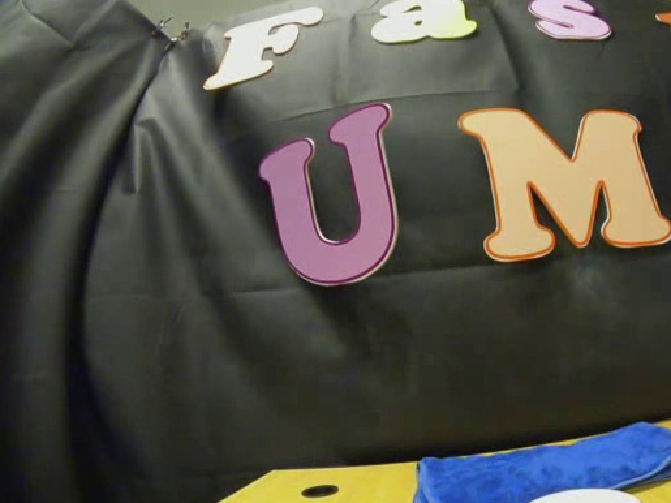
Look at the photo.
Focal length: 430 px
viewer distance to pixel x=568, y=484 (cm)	29.0
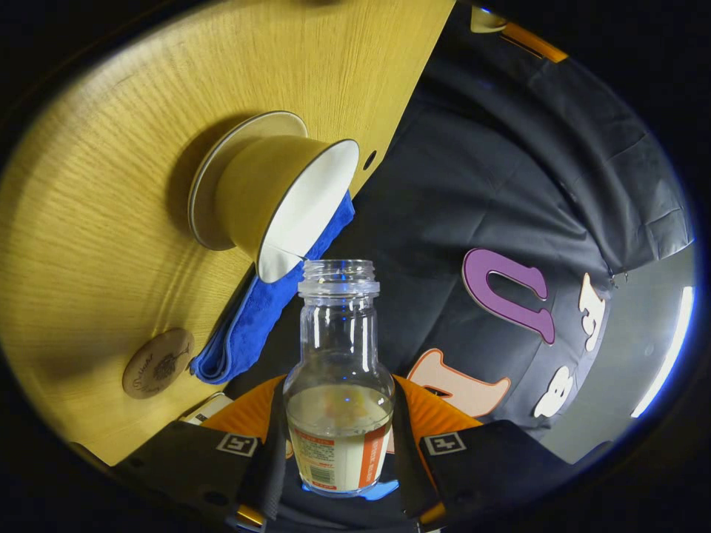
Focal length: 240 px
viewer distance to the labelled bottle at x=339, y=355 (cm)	9.6
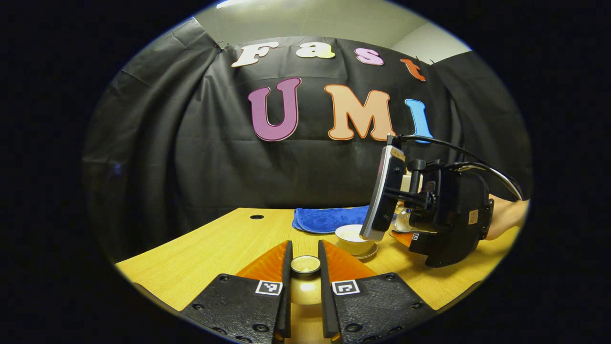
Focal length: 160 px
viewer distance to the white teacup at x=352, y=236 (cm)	24.3
